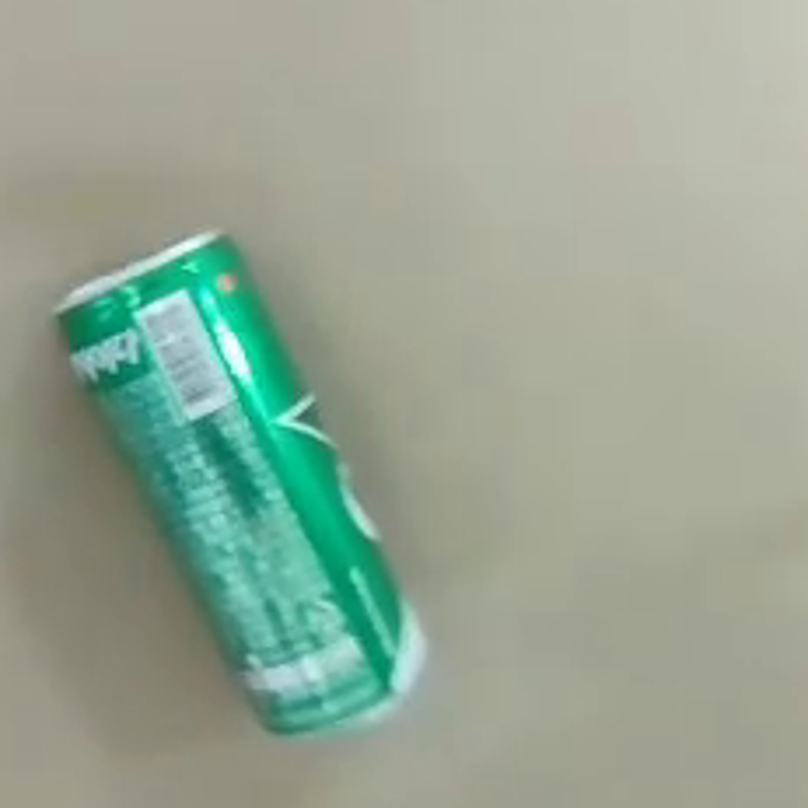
Q: I need the width of the green can. Tell me briefly.
A: Best guess: 47 millimetres.
Q: Compute the real length of the green can. Tell me briefly.
A: Approximately 129 millimetres.
Q: How much distance separates the camera from the green can? Answer in a sentence.
A: I'd say 297 millimetres.
